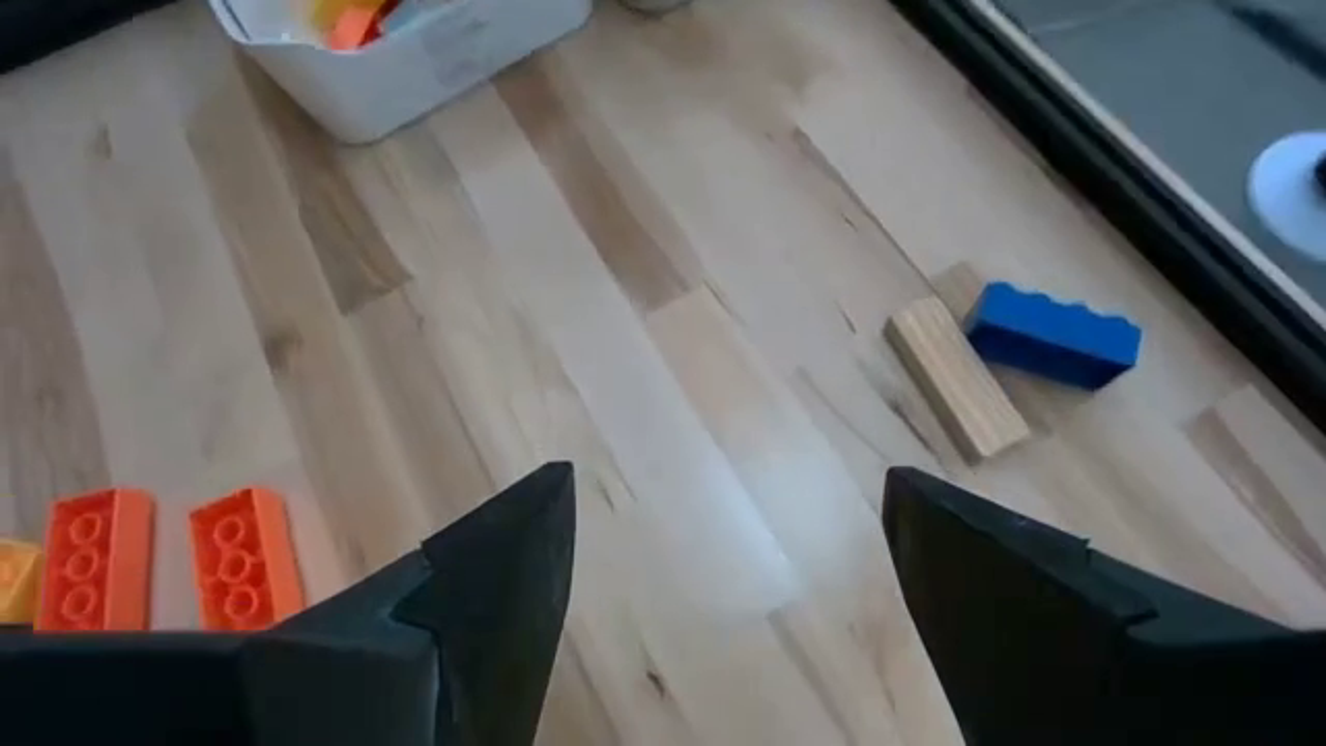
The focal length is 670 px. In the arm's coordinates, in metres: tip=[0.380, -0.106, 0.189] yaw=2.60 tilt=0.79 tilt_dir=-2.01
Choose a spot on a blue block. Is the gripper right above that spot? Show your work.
Blue block: at (1057, 336)
Where the gripper would land: (740, 609)
Error right in the image ≈ 0.137 m
Error up in the image ≈ 0.104 m
Image right, in the arm's axes = (cos(yaw), sin(yaw)) = (cos(2.60), sin(2.60)) = (-0.857, 0.516)
Image up, in the arm's axes = (-sin(yaw), cos(yaw)) = (-0.516, -0.857)
Move = error right × image right + error up × image up = 0.137 × (-0.857, 0.516) + 0.104 × (-0.516, -0.857) = (-0.171, -0.018) m
New position = tip + move = (0.380, -0.106) + (-0.171, -0.018) = (0.209, -0.124) m
Distance to move = √((-0.171)² + (-0.018)²) = 0.172 m
Lined up (within 0.02 m)? 0.172 ≥ 0.02, so no
